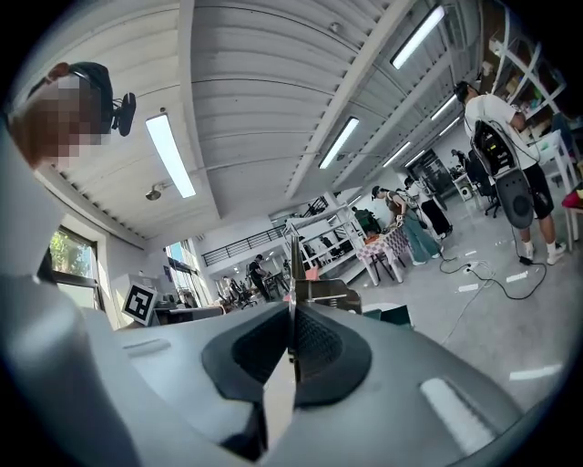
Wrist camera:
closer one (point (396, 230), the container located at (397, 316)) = the container located at (397, 316)
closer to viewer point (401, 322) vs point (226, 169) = point (401, 322)
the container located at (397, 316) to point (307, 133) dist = 265 cm
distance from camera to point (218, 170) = 193 cm
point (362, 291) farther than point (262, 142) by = 47 cm
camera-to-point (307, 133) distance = 206 cm
